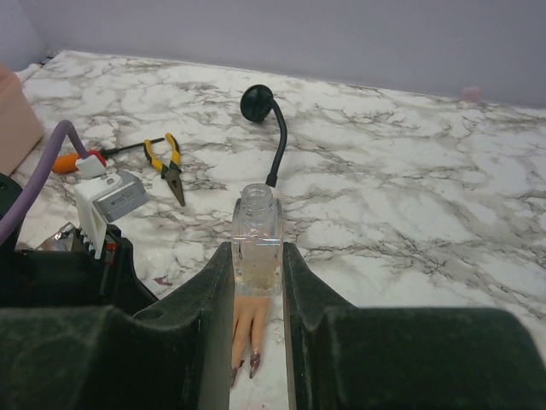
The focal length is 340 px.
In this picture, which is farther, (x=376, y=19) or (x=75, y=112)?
(x=75, y=112)

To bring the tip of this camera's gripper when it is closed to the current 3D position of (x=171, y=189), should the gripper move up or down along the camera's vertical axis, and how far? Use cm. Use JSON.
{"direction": "up", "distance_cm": 4.7}

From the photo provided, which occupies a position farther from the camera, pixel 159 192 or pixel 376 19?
pixel 376 19

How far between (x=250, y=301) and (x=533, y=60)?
25.03 inches

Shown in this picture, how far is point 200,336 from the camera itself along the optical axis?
72 mm

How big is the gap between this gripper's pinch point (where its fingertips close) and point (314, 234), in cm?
33.3

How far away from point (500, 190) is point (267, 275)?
0.522m

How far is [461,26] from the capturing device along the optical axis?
1.865 ft

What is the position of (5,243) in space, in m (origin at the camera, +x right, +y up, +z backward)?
(-0.168, -0.023, -0.206)

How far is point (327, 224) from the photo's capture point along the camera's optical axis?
48.6 centimetres

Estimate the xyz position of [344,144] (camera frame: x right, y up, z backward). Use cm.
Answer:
(12.1, 10.8, -58.6)

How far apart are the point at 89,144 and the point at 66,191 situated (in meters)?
0.110

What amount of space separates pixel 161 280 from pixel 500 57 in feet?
2.222

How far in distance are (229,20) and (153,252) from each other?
48.9cm

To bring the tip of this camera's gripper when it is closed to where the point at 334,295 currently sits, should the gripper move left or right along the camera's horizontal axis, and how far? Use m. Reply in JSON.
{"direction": "right", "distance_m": 0.022}

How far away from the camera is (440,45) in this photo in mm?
602

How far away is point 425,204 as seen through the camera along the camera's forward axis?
50.3cm

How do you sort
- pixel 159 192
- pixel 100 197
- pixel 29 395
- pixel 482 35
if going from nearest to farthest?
pixel 29 395 < pixel 100 197 < pixel 159 192 < pixel 482 35

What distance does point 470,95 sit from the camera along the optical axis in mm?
655

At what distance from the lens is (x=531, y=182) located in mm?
524

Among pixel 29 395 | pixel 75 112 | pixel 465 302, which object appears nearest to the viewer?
pixel 29 395

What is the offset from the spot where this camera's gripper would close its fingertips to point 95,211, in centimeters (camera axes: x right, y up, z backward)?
(-13.9, 1.6, -11.8)

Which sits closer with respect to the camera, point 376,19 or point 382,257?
point 382,257

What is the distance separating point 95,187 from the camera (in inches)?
10.78

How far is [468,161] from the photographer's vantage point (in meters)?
0.554

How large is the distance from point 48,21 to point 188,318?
100.0 cm

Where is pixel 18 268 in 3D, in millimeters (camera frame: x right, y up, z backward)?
(-194, -47, -250)
